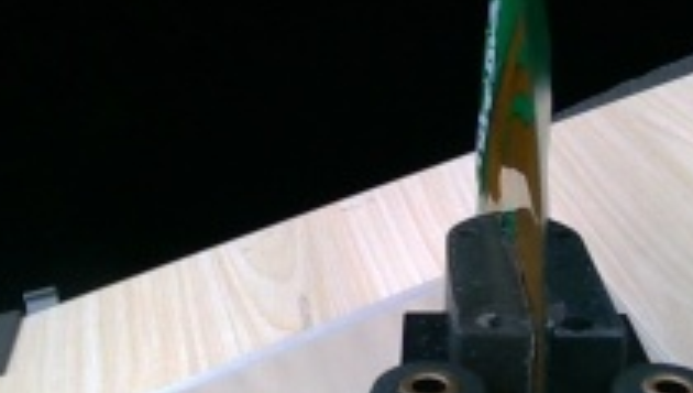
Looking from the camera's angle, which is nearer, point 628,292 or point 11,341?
point 628,292

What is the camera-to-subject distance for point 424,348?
0.09m

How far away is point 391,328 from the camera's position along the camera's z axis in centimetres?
25.3

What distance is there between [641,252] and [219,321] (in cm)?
22.5

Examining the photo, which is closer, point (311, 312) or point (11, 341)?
point (311, 312)

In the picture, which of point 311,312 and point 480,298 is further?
point 311,312

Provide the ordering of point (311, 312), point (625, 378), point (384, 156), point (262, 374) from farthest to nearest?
point (384, 156) → point (311, 312) → point (262, 374) → point (625, 378)

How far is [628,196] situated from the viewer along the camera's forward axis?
386 mm

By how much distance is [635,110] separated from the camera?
440 mm

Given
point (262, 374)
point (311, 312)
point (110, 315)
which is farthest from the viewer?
point (110, 315)

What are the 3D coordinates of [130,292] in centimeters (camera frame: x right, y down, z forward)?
(-12.2, 5.5, 42.6)

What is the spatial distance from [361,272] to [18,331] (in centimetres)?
19.6

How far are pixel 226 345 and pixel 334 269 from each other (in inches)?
2.74

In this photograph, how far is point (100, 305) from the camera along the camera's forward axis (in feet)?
1.39

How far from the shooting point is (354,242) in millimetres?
410

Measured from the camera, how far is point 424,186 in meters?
0.43

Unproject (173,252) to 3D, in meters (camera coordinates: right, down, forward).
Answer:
(-0.224, 0.075, 0.976)

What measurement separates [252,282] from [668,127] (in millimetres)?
265

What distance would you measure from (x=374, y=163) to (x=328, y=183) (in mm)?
67

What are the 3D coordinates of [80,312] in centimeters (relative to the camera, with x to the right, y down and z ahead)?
(-14.8, 6.6, 42.3)

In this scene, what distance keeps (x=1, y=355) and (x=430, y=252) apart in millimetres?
239

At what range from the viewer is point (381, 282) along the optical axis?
0.38 meters

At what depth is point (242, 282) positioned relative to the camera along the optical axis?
0.41 meters
